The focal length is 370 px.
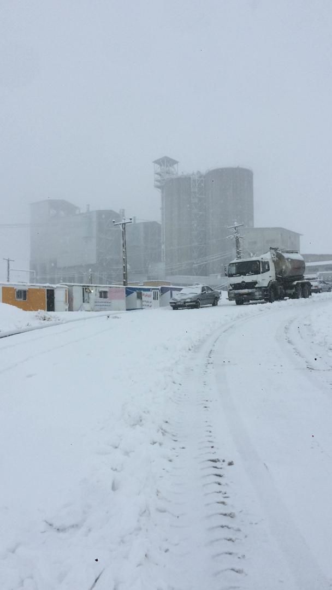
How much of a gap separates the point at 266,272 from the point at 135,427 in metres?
19.5

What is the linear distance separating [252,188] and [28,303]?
57430mm

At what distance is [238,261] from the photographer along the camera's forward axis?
22859 mm

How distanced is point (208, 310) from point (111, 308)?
41.3 feet

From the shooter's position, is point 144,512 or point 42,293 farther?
point 42,293

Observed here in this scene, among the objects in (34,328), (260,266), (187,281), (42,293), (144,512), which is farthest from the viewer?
(187,281)

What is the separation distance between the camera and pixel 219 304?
29203 mm

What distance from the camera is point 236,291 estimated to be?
22812mm

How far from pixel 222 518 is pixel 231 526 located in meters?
0.10

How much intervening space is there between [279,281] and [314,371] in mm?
18298

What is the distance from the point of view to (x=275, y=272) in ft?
74.3

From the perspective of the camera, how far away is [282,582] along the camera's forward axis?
6.30 ft

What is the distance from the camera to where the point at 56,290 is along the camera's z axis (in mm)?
27094

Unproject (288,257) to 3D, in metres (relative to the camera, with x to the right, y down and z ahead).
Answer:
(8.27, -2.53, 24.77)

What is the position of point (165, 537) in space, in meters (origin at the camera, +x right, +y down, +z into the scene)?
(0.00, 1.51, 2.28)

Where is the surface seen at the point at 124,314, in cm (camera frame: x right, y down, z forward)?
(-231, 110, 2025)

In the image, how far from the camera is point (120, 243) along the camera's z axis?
77312 mm

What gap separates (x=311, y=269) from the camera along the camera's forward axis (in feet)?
244

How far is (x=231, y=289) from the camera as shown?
23125 millimetres

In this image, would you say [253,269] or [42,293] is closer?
[253,269]

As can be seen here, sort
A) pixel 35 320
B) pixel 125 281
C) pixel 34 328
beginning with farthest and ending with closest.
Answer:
pixel 125 281 → pixel 35 320 → pixel 34 328

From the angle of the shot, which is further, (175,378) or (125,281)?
(125,281)

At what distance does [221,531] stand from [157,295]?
3138 centimetres
